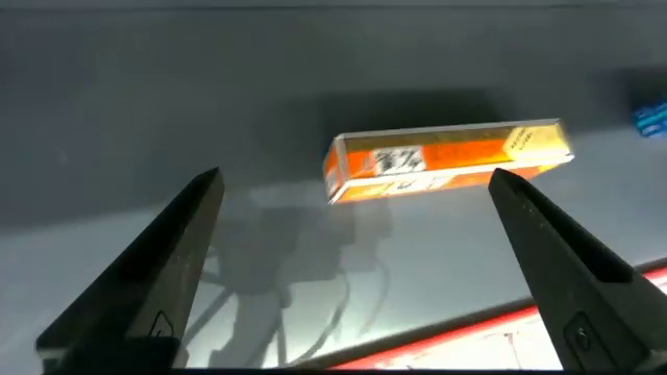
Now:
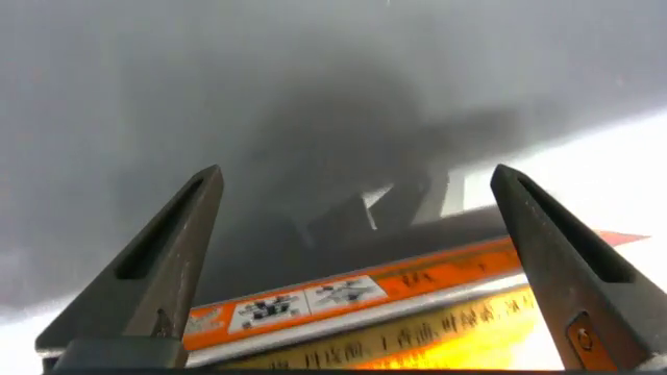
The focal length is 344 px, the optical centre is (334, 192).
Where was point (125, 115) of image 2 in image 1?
[315, 125]
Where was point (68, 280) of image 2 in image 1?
[286, 196]
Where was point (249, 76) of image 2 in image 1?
[370, 115]
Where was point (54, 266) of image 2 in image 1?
[280, 189]
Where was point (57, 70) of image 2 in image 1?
[286, 103]
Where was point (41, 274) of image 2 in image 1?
[274, 192]
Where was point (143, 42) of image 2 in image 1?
[323, 95]
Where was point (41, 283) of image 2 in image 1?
[274, 196]
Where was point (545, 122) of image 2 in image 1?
hidden
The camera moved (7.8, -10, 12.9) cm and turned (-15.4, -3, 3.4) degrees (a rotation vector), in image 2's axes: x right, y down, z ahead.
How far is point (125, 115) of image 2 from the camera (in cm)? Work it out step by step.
In image 1: (315, 125)
Lens distortion: small
Corrected for the turn = (315, 125) rotated by (15.4, 3, -3.4) degrees = (325, 22)
Disparity in x = 325 − 125 = 200 px
Pixels from centre = 325 − 334 = -9 px
Depth = (focal length × move right − pixels from centre × move ahead) ÷ disparity = (344 × 7.8 − (-9) × 12.9) ÷ 200 = (2683.2 − (-116.1)) ÷ 200 = 2799.3 ÷ 200 = 14.0 cm
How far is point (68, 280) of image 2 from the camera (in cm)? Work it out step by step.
In image 1: (286, 196)
Lens distortion: small
Corrected for the turn = (286, 196) rotated by (15.4, 3, -3.4) degrees = (301, 104)
Disparity in x = 301 − 68 = 233 px
Pixels from centre = 301 − 334 = -33 px
Depth = (focal length × move right − pixels from centre × move ahead) ÷ disparity = (344 × 7.8 − (-33) × 12.9) ÷ 233 = (2683.2 − (-425.7)) ÷ 233 = 3108.9 ÷ 233 = 13.3 cm
